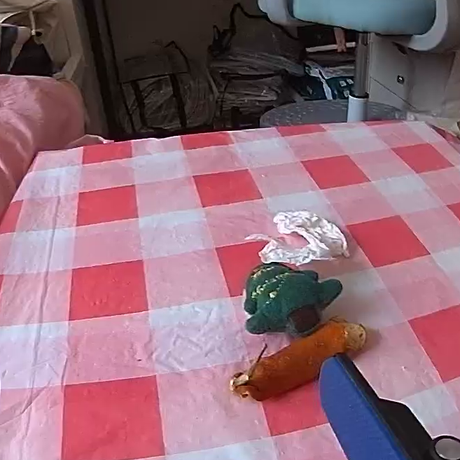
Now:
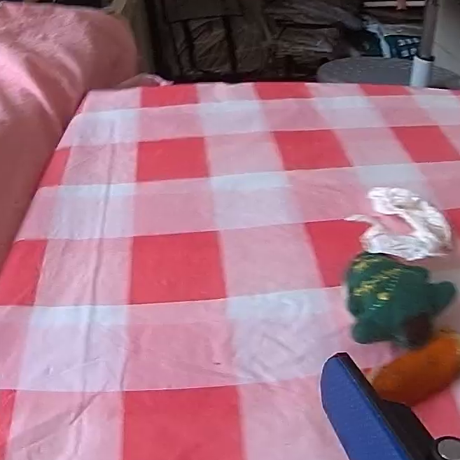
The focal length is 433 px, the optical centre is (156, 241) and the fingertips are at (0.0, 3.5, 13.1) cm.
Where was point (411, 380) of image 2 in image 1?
[301, 360]
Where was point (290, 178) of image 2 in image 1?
[207, 213]
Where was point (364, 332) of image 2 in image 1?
[257, 324]
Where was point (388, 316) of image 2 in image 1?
[277, 310]
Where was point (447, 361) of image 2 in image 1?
[335, 344]
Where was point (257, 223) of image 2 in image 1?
[176, 251]
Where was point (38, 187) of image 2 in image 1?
out of view
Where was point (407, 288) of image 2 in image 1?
[293, 286]
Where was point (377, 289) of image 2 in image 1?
[268, 290]
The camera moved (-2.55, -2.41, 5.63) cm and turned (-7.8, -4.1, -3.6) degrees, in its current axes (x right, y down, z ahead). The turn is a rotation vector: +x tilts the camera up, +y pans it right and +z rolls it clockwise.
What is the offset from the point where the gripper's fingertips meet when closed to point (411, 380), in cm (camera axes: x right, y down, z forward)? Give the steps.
Match in image 1: (301, 360)
Lens distortion: too large to triangulate
Depth ≈ 16.9 cm
Right of the camera ≈ 11.9 cm
Down from the camera ≈ 6.5 cm
From the fingertips = (right, down, depth) − fingertips = (11.9, 6.5, 16.9) − (0.0, 3.5, 13.1) = (11.9, 3.0, 3.8) cm
Between the fingers? no
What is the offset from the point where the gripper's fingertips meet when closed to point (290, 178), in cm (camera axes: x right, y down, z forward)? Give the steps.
Match in image 1: (207, 213)
Lens distortion: too large to triangulate
Depth ≈ 30.1 cm
Right of the camera ≈ 9.8 cm
Down from the camera ≈ -4.5 cm
From the fingertips = (right, down, depth) − fingertips = (9.8, -4.5, 30.1) − (0.0, 3.5, 13.1) = (9.8, -8.0, 17.0) cm
Between the fingers? no
